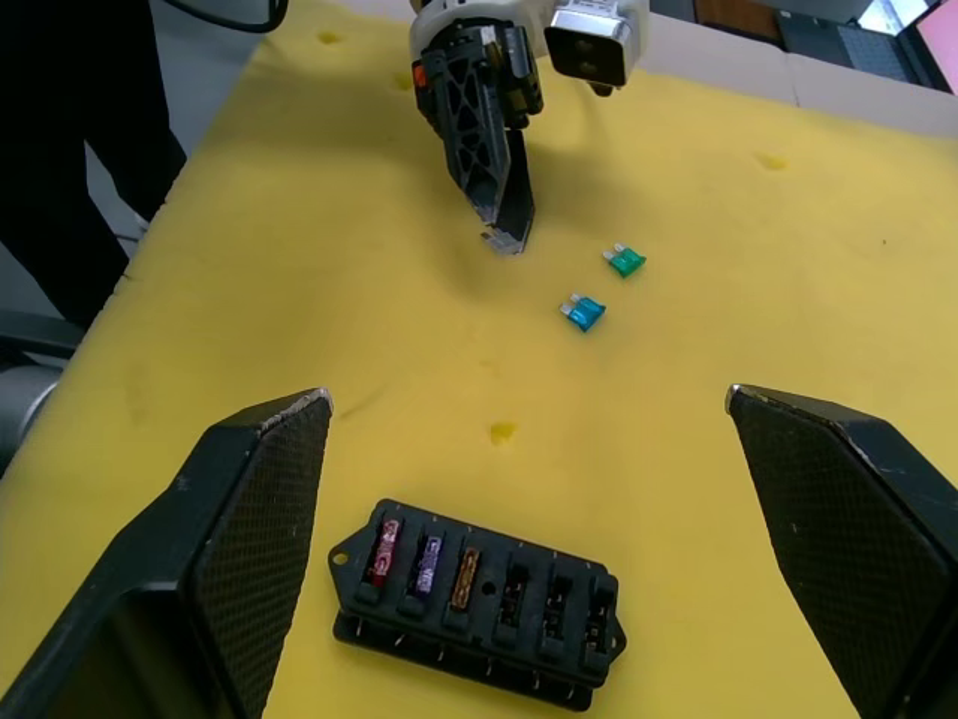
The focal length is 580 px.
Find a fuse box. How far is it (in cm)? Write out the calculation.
Location: (475, 601)
Endpoints: (330, 559), (622, 647)
Span in pixels = sqrt((622 - 330)^2 + (647 - 559)^2) = 305 px
Physical span ≈ 10.9 cm
Depth = focal length * physical span / span in pixels = 580 * 10.9 / 305 = 20.7 cm
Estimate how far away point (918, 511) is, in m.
0.062
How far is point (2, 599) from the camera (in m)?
0.190
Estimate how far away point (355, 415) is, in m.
0.242
